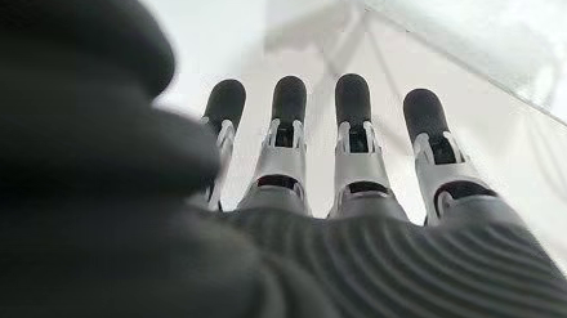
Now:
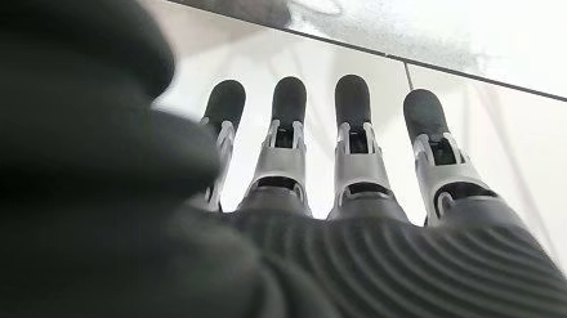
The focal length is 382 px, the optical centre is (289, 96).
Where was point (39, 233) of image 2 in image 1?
on the gripper
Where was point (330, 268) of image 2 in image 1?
on the gripper
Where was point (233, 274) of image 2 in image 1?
on the gripper
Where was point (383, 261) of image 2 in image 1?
on the gripper
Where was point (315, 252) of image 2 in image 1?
on the gripper
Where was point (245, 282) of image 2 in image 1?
on the gripper
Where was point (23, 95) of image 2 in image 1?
on the gripper
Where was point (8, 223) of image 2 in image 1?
on the gripper
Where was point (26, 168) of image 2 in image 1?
on the gripper
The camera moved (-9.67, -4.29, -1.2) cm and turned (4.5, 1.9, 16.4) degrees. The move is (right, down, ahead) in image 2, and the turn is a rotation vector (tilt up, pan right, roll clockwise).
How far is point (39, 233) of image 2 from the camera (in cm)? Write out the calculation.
Same point in image 1: it moves with the camera, so can't triangulate
Estimated depth: about 4.8 cm
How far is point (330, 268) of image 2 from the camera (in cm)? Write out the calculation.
Same point in image 1: it moves with the camera, so can't triangulate
Estimated depth: about 6.5 cm
